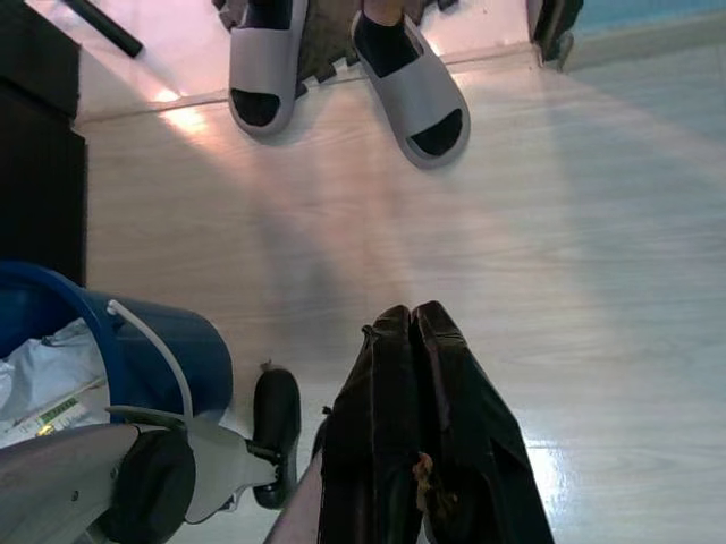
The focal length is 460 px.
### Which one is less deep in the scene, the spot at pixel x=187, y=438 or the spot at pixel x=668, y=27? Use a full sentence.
In this photo, of the spot at pixel x=187, y=438 and the spot at pixel x=668, y=27, the one closer to the camera is the spot at pixel x=187, y=438.

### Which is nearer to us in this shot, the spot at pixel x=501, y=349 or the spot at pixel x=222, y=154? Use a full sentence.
Looking at the spot at pixel x=501, y=349 and the spot at pixel x=222, y=154, the camera sits closer to the spot at pixel x=501, y=349.

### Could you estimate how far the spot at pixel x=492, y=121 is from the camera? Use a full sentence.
The range from the camera to the spot at pixel x=492, y=121 is 26.4in.

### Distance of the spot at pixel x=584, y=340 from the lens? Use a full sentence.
The estimated depth of the spot at pixel x=584, y=340 from the camera is 23.9in.

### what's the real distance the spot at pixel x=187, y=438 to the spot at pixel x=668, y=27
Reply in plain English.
Straight-line distance, the spot at pixel x=187, y=438 to the spot at pixel x=668, y=27: 29.8in.

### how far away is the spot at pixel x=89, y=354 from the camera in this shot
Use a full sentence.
The camera sees the spot at pixel x=89, y=354 at a depth of 22.7in.

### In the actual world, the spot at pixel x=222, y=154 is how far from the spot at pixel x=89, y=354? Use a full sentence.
The real-world distance between the spot at pixel x=222, y=154 and the spot at pixel x=89, y=354 is approximately 14.1in.

